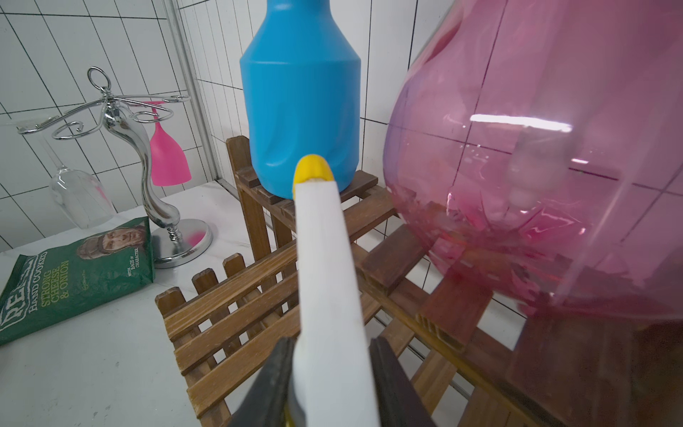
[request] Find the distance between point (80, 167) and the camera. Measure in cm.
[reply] ~66 centimetres
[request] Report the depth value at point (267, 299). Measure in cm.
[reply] ~27 centimetres
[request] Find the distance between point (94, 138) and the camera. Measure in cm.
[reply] ~66 centimetres
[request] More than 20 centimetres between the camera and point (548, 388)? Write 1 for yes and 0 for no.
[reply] 0
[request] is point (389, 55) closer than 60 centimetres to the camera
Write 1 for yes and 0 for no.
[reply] 1
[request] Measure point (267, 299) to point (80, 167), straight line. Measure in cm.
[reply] ~77 centimetres
